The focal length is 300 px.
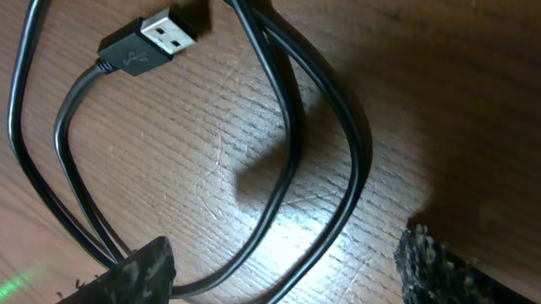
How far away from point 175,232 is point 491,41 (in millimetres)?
131

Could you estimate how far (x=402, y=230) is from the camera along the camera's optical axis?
9.4 cm

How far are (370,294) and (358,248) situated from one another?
1.9cm

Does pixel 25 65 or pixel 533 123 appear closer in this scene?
pixel 533 123

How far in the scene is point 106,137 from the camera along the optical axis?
0.14 m

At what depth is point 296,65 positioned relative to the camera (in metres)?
0.09

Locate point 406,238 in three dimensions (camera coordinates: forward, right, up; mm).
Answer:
(91, 42, -27)

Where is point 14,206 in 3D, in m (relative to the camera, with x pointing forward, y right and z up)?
(0.188, -0.156, -0.033)

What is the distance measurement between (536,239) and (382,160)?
0.04 meters

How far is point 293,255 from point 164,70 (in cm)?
8.3

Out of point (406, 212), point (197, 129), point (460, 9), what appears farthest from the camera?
point (197, 129)

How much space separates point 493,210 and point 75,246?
0.659 ft

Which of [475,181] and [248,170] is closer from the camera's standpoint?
[475,181]

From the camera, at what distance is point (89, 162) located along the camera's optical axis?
0.14m

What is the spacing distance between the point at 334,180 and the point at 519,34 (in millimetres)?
60

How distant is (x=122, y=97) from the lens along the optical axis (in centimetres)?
12.4

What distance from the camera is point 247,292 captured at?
0.13 metres

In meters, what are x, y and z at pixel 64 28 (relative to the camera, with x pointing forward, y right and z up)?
(0.124, -0.083, 0.050)

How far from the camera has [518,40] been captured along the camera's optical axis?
0.224 feet

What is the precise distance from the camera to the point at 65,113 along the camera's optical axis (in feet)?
0.45

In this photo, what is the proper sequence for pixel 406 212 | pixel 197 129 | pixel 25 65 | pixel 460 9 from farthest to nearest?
pixel 25 65, pixel 197 129, pixel 406 212, pixel 460 9

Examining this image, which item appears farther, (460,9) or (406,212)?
(406,212)

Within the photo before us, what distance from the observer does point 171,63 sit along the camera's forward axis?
109mm
